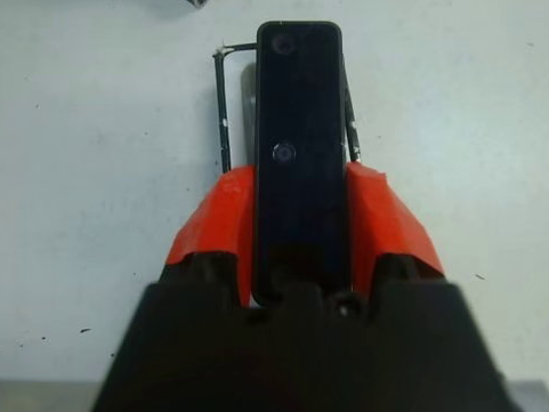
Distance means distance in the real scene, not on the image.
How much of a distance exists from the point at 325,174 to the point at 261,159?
0.02 meters

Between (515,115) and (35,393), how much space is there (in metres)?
0.20

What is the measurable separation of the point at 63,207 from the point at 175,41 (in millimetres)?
82

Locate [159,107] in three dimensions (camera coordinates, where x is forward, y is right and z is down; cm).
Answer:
(14.3, -4.7, -4.0)

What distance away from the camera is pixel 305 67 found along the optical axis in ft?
0.37

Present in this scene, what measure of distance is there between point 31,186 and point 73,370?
72 millimetres

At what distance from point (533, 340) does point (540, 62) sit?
11.1 centimetres

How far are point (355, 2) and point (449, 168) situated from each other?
8.3cm

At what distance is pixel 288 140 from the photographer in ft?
0.35

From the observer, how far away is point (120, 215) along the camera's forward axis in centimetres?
13.5

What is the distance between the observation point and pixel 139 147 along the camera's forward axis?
0.460ft

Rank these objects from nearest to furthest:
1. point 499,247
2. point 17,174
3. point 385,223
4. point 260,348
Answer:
point 260,348 < point 385,223 < point 499,247 < point 17,174

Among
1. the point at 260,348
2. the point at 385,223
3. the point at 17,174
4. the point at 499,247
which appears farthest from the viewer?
the point at 17,174

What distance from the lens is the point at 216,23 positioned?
0.15 m

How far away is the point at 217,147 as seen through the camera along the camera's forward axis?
137 millimetres

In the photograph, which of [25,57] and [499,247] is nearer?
[499,247]

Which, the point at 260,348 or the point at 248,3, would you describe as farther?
the point at 248,3

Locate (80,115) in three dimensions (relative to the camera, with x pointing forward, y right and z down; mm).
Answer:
(145, -79, -37)

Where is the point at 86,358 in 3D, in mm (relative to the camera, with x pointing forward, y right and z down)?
(125, -66, 54)

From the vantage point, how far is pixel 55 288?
131mm

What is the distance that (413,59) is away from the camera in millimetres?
138

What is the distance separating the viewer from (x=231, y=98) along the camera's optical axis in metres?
0.12

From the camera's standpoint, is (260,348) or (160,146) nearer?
(260,348)
